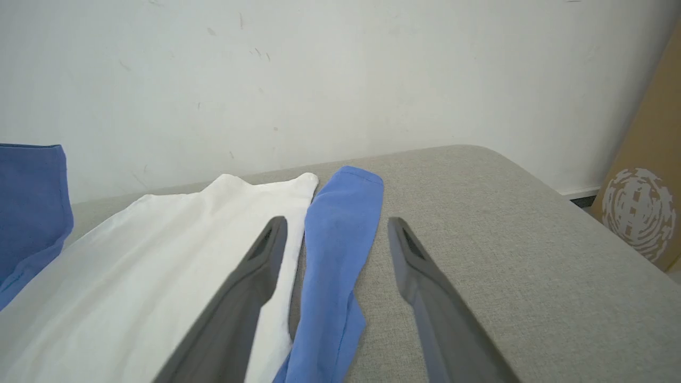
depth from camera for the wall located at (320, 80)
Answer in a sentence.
The wall located at (320, 80) sits 575 millimeters from the camera.
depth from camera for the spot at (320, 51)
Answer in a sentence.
The spot at (320, 51) sits 542 millimeters from the camera.
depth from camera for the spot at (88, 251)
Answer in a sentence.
The spot at (88, 251) sits 358 millimeters from the camera.
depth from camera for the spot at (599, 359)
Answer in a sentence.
The spot at (599, 359) sits 179 millimeters from the camera.
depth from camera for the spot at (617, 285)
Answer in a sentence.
The spot at (617, 285) sits 223 millimeters from the camera.
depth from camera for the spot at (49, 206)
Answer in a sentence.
The spot at (49, 206) sits 309 millimeters from the camera.
